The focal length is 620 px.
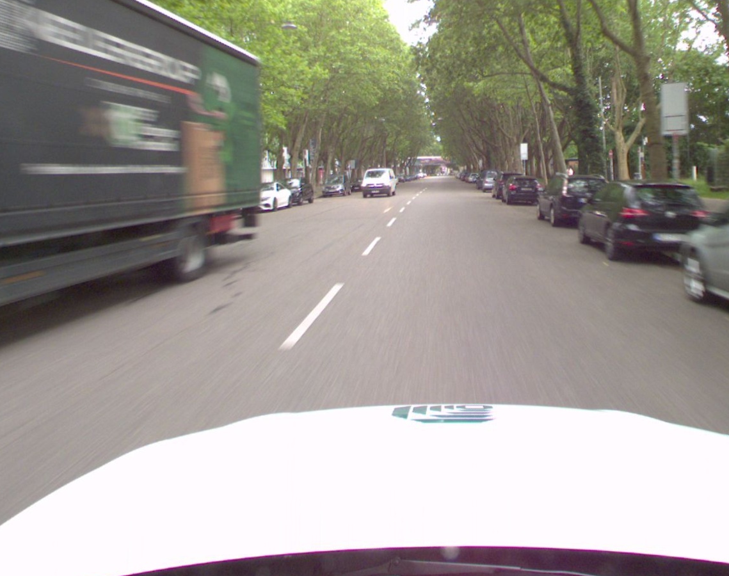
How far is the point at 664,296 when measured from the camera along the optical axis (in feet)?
24.4

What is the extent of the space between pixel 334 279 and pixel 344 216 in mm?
13036

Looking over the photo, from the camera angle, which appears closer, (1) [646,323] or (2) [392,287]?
(1) [646,323]

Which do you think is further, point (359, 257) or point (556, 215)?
point (556, 215)

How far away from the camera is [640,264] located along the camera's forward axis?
10.0 meters

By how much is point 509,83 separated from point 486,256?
30.1 m

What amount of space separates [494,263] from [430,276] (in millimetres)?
1568

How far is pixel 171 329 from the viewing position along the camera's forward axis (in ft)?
21.9

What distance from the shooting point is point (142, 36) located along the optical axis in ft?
25.8

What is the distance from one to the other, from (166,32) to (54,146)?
2.87 m

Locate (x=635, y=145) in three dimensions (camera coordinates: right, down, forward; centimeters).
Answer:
(2127, -1075, 4549)

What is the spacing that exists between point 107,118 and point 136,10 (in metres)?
1.57

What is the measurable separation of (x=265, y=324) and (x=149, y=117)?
3407mm

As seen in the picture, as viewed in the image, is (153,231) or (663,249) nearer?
(153,231)

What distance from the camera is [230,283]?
9.20m

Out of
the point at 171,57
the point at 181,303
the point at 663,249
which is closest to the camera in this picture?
the point at 181,303

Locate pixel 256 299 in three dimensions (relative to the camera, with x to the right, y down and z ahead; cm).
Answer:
(-129, 10, 802)

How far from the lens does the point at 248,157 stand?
11.6 meters

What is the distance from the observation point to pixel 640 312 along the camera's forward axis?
21.8 feet

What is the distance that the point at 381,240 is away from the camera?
46.1 feet

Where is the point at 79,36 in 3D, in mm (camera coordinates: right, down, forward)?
(-3052, -2665, 6688)

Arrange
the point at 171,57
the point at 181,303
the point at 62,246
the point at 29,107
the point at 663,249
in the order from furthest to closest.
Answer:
the point at 663,249 → the point at 171,57 → the point at 181,303 → the point at 62,246 → the point at 29,107

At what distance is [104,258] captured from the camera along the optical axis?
759cm
